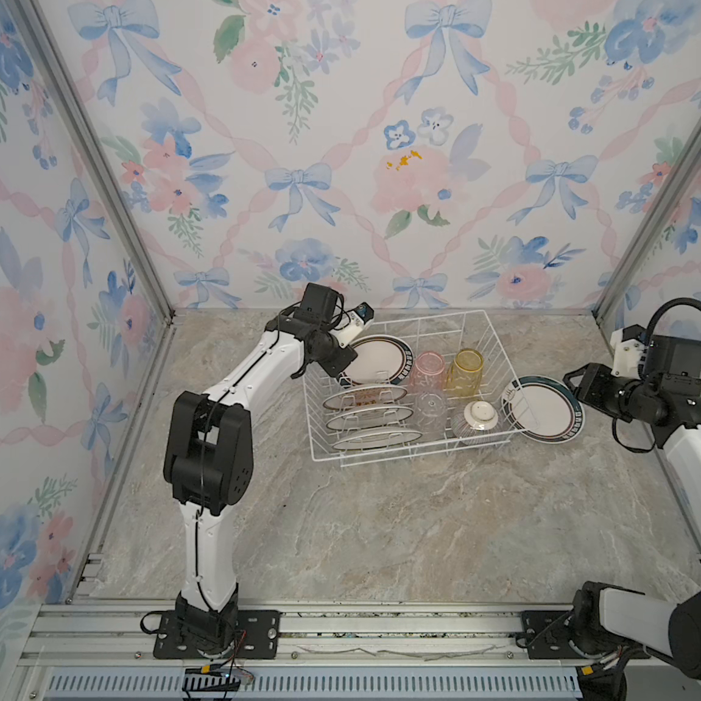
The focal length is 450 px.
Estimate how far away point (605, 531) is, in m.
0.87
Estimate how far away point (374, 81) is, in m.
0.84
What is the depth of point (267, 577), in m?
0.81
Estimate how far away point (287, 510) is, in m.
0.89
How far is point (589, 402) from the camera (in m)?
0.71
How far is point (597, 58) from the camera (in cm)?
80.5
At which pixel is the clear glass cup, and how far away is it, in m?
(331, 488), 0.921 m
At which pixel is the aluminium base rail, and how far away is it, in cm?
(455, 641), 76.2 cm
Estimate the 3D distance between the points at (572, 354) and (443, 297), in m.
0.36
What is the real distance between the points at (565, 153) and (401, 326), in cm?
52.7
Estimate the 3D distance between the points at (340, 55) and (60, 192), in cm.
58.0
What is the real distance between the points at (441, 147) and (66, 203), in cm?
73.7
